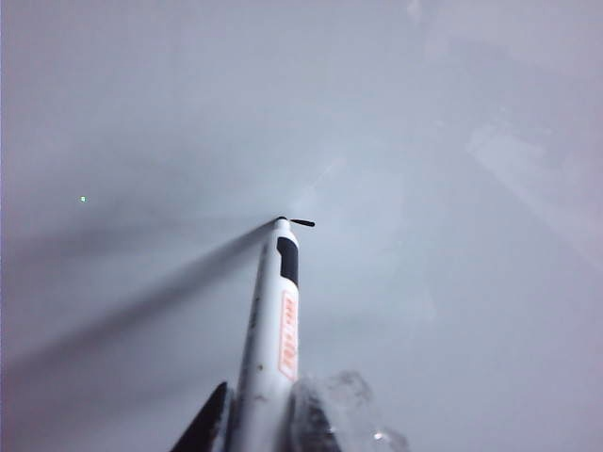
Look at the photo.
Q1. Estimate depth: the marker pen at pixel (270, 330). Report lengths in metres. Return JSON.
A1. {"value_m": 0.111}

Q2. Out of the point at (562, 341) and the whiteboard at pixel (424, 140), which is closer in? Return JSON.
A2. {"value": "whiteboard at pixel (424, 140)"}

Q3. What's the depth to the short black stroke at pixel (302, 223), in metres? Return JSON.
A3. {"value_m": 0.196}

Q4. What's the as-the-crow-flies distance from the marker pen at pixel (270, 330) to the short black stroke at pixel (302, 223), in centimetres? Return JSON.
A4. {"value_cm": 8.9}

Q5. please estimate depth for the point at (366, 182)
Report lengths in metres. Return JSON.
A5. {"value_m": 0.186}

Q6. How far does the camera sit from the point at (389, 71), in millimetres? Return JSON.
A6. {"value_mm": 166}

